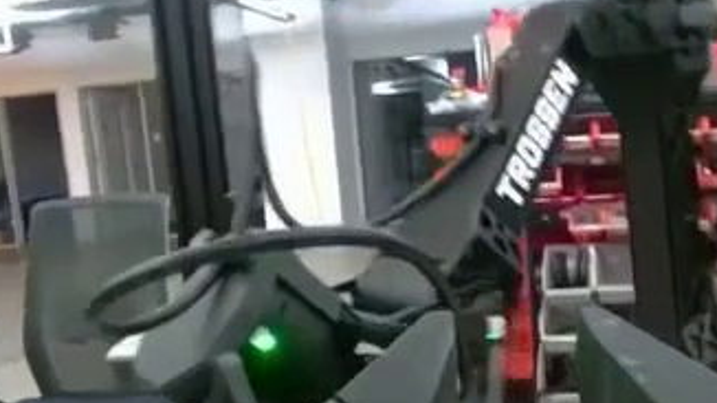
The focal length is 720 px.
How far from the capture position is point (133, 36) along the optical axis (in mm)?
4764

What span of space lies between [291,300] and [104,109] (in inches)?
188.81

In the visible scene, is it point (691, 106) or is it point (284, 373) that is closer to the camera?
point (284, 373)

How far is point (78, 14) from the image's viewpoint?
187.39 inches

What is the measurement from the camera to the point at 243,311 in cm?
28.8

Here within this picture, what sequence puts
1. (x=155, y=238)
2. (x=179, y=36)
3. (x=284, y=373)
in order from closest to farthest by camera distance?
(x=284, y=373) < (x=179, y=36) < (x=155, y=238)

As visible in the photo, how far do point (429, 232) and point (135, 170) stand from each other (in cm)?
467.7

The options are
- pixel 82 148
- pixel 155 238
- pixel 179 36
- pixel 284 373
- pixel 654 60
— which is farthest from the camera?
pixel 82 148

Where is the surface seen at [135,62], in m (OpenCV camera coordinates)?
(-1.407, -0.884, 4.759)

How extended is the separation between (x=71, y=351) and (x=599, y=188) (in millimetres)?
1657

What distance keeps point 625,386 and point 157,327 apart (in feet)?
0.802

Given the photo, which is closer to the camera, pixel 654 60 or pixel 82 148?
pixel 654 60

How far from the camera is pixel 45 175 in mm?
4842

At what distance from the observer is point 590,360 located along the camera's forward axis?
93mm

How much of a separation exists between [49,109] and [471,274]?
494.4cm

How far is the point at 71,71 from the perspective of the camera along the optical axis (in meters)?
4.800

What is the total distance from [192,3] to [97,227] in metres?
1.724

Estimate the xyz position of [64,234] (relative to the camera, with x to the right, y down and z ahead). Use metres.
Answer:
(-0.832, 0.096, 2.145)

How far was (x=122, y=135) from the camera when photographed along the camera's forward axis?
4793mm

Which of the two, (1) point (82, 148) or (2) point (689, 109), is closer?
(2) point (689, 109)

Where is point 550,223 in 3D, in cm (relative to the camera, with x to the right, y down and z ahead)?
(61.2, 7.0, 219.6)

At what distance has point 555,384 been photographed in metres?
2.155

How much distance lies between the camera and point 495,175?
14.48 inches
